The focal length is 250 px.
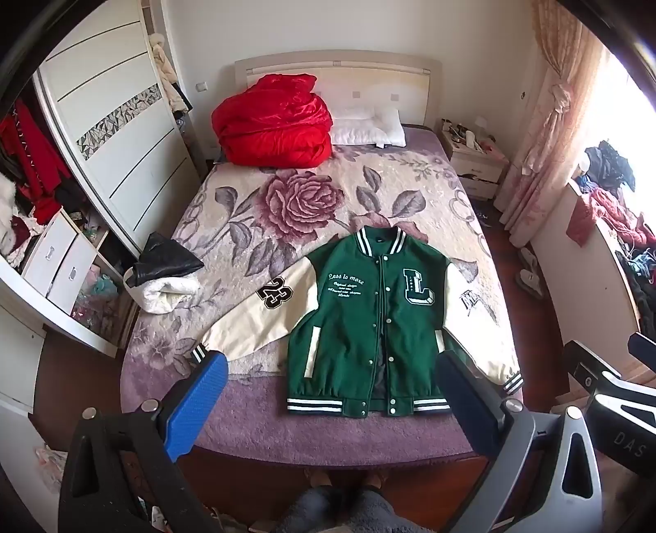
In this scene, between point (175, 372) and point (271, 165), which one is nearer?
point (175, 372)

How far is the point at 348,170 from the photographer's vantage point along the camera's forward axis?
3.990 ft

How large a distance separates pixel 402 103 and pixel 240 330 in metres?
1.678

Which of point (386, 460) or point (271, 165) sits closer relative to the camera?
point (386, 460)

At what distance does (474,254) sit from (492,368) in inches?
18.49

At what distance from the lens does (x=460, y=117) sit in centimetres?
139.8

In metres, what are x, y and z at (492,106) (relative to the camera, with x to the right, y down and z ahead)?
(1.232, -1.298, 1.243)

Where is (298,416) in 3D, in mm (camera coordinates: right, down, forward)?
(-84, 385, 632)

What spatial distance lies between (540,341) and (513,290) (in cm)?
39.1

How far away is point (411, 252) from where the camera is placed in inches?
35.48

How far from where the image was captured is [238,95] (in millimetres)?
1073

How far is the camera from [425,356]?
0.682 metres

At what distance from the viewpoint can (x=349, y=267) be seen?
0.887 m

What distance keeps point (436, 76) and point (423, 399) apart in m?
1.825

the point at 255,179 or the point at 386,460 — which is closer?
the point at 386,460

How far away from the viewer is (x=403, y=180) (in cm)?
115.7

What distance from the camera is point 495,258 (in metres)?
1.420
